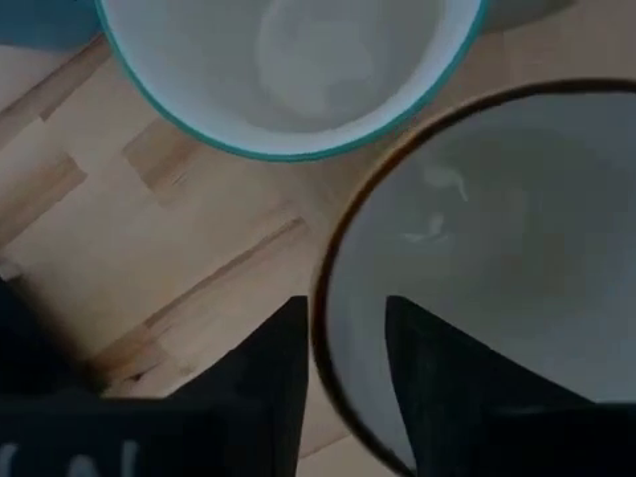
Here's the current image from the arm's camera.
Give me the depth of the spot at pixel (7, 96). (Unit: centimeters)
25.0 centimeters.
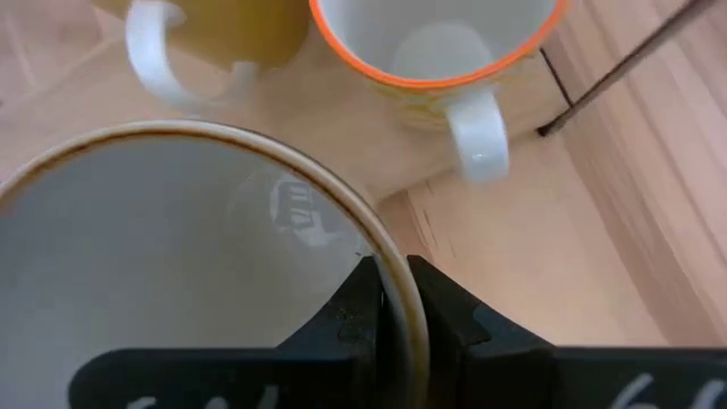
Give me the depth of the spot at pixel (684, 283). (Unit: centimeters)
22.2 centimeters.
